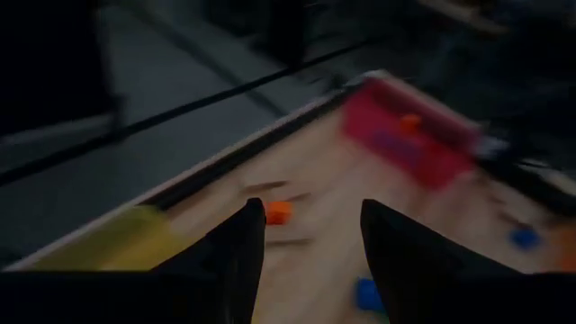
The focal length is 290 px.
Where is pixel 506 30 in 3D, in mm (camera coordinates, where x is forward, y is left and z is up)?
(2097, -1574, 980)

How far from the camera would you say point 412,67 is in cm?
329.8

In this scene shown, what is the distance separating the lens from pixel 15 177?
126.1cm

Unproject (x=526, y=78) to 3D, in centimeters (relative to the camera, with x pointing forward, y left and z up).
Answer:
(221.2, -181.9, 66.1)

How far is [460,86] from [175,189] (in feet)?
9.207

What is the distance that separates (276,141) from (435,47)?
3319mm

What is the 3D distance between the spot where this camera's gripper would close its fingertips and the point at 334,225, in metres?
0.344

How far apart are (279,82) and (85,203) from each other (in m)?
1.610

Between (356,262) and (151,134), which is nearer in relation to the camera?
(356,262)

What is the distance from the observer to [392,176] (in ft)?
1.815

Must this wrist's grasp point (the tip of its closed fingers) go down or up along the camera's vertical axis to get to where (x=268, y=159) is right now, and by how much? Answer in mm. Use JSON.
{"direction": "up", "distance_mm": 28}

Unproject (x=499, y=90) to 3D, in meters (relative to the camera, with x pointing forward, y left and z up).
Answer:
(2.341, -1.698, 0.604)

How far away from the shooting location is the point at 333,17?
3.371 m

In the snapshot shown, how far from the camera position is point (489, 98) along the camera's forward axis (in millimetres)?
2415

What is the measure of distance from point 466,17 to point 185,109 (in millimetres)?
2196

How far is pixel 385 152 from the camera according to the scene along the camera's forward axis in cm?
57.7

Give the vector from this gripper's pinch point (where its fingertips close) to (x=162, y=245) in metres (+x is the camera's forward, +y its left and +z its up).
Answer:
(0.234, 0.161, -0.076)

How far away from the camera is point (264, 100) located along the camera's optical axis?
2.143 meters

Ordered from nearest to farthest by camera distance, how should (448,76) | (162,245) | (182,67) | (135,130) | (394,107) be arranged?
(162,245), (394,107), (135,130), (182,67), (448,76)

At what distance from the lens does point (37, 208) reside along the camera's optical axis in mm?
1190

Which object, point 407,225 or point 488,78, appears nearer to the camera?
point 407,225

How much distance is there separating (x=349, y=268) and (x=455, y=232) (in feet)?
0.732

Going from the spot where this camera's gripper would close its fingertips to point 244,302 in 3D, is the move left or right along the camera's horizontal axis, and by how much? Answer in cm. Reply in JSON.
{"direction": "left", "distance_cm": 2.2}

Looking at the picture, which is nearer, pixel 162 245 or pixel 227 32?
pixel 162 245

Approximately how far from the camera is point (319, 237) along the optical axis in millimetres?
419

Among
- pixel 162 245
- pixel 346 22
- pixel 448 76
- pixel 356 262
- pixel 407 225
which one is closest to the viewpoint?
pixel 407 225

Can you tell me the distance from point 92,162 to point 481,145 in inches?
62.69
